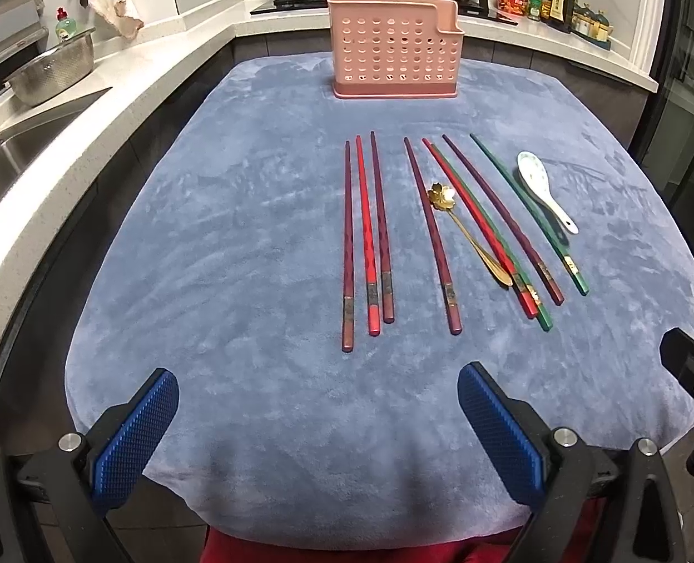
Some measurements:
- the surface at (51, 131) camera distance: 36.7 cm
- the surface at (491, 483) distance to camera: 17.3 cm
- nearer of the surface at (545, 194) and the surface at (110, 307): The surface at (110, 307)
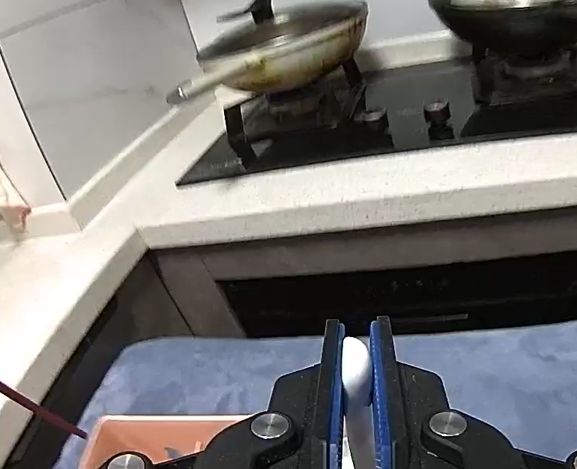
- the surface at (366, 79) camera distance: 94.0 cm
- the surface at (192, 175) distance to camera: 76.3 cm
- nearer of the surface at (261, 291) and the surface at (515, 247): The surface at (515, 247)
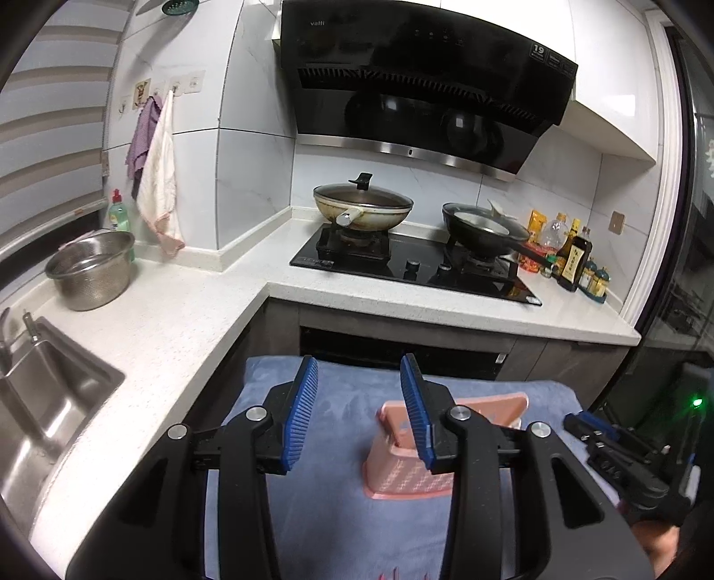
- the surface at (498, 247) camera distance: 76.5 cm
- the surface at (525, 94) distance to camera: 54.6 cm
- nearer of the surface at (306, 133) and the surface at (354, 209): The surface at (354, 209)
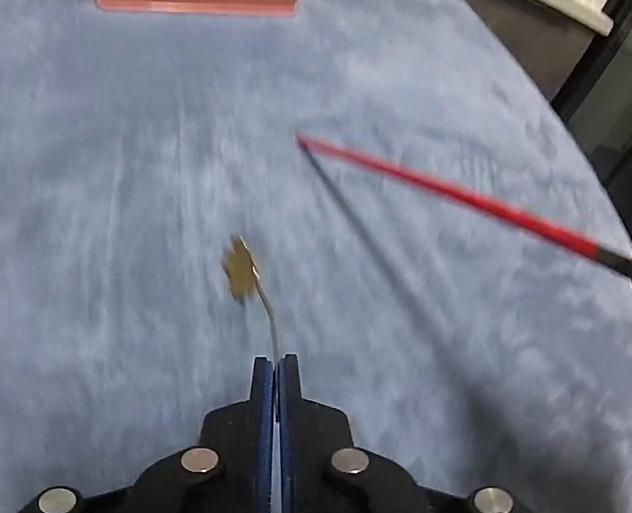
- the surface at (316, 144) camera distance: 29.3 cm
- the surface at (606, 394) distance to camera: 25.3 cm
- nearer of the surface at (94, 347) and the surface at (518, 15): The surface at (94, 347)
